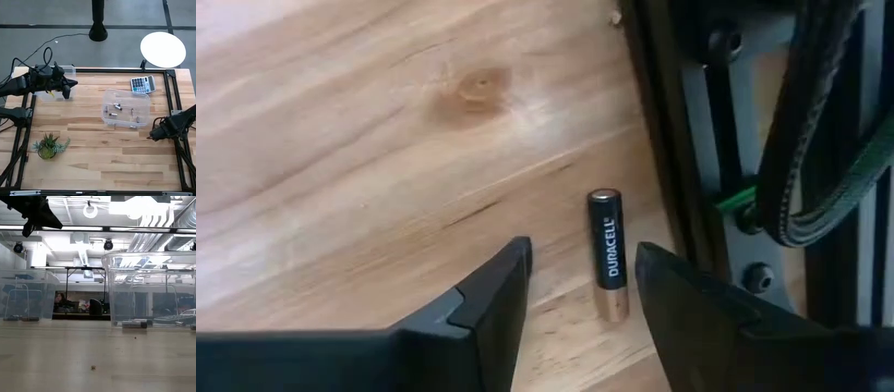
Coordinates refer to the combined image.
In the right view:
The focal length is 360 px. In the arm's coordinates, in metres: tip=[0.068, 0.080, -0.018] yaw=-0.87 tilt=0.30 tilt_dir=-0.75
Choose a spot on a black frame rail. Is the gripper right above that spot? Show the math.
Black frame rail: at (675, 129)
Spot straight below the gripper: (585, 257)
Error right in the image ≈ 0.020 m
Error up in the image ≈ 0.039 m
Image right, in the arm's axes = (cos(yaw), sin(yaw)) = (cos(-0.87), sin(-0.87)) = (0.645, -0.764)
Image up, in the arm's axes = (-sin(yaw), cos(yaw)) = (0.764, 0.645)
Move = error right × image right + error up × image up = 0.020 × (0.645, -0.764) + 0.039 × (0.764, 0.645) = (0.043, 0.010) m
Goal = tip + move = (0.068, 0.080) + (0.043, 0.010) = (0.111, 0.090) m
Length of the move = √(0.043² + 0.010²) = 0.044 m
Lined up (within 0.02 m)? 0.044 ≥ 0.02, so no
